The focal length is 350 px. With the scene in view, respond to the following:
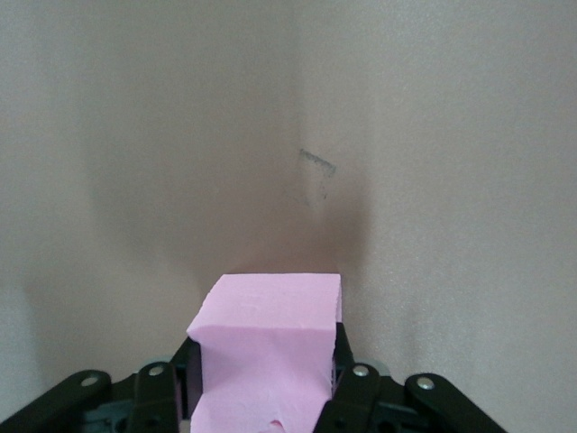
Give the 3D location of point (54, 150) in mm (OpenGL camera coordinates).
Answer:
(-127, 38, -186)

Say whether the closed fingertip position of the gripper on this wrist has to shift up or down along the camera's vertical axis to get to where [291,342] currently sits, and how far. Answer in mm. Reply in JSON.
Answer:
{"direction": "up", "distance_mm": 20}

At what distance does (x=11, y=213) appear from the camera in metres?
0.195

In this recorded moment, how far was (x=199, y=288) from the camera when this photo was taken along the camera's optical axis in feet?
0.624

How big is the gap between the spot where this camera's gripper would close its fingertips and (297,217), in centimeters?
6.6

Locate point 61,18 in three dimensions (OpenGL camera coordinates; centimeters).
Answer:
(-11.5, 10.1, -17.3)

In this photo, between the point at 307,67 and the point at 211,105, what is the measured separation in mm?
50

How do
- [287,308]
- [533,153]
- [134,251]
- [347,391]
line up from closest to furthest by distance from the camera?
1. [347,391]
2. [287,308]
3. [533,153]
4. [134,251]

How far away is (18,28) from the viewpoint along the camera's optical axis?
0.177 metres

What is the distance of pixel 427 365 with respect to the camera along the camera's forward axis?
0.601 ft

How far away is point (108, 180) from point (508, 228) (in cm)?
20.5

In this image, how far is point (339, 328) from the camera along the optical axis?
0.492 feet

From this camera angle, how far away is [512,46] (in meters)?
0.153

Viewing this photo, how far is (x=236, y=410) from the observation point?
0.418 ft

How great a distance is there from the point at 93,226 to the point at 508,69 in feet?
0.726

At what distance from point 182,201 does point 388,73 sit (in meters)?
0.119

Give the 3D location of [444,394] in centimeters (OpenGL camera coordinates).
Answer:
(4.5, -5.1, -10.1)

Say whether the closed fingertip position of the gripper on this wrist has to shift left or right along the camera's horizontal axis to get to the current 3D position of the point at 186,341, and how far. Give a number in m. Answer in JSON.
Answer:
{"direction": "left", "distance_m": 0.031}

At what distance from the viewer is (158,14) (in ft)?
0.551

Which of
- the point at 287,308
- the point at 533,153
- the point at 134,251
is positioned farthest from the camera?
the point at 134,251

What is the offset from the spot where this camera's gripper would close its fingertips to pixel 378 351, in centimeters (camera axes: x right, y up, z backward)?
(5.7, -0.7, -2.1)

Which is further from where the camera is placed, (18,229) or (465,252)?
(18,229)

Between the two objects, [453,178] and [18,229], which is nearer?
[453,178]

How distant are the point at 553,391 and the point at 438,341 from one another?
0.062 meters

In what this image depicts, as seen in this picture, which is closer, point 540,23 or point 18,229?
point 540,23

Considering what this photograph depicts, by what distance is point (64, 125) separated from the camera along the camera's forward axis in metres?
0.183

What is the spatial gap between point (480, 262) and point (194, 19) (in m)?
0.182
